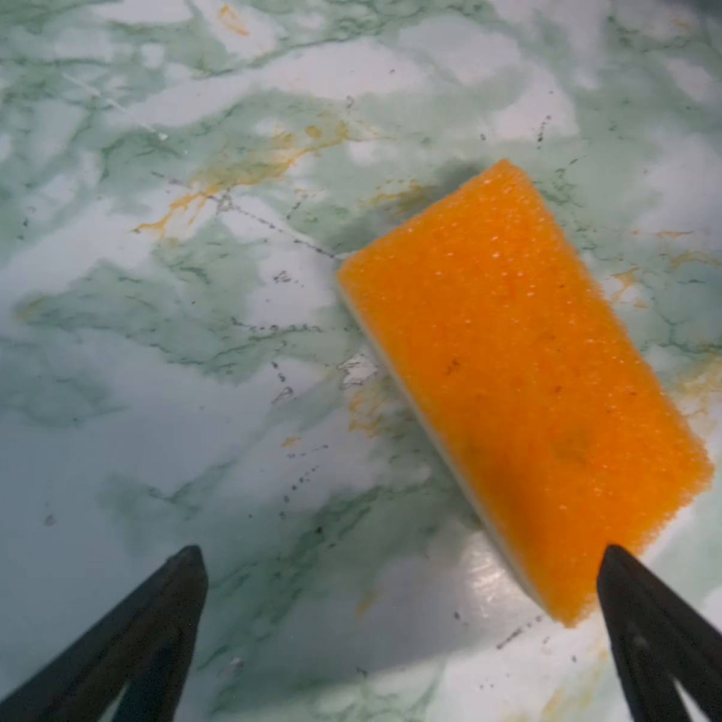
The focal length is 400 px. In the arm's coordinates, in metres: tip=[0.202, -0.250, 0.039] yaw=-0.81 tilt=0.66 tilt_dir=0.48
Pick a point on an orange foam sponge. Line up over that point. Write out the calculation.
Orange foam sponge: pixel (573, 452)
Where the gripper would land: (373, 528)
Offset right in the image ≈ 0.055 m
Offset up in the image ≈ 0.023 m
Image right, in the arm's axes = (cos(yaw), sin(yaw)) = (cos(-0.81), sin(-0.81)) = (0.689, -0.724)
Image up, in the arm's axes = (-sin(yaw), cos(yaw)) = (0.724, 0.689)
Move = offset right × image right + offset up × image up = 0.055 × (0.689, -0.724) + 0.023 × (0.724, 0.689) = (0.055, -0.024) m
Target = tip + move = (0.202, -0.250) + (0.055, -0.024) = (0.257, -0.274) m
Distance to move = √(0.055² + (-0.024)²) = 0.060 m
Lined up to begin with (within 0.02 m)? 0.060 ≥ 0.02, so no
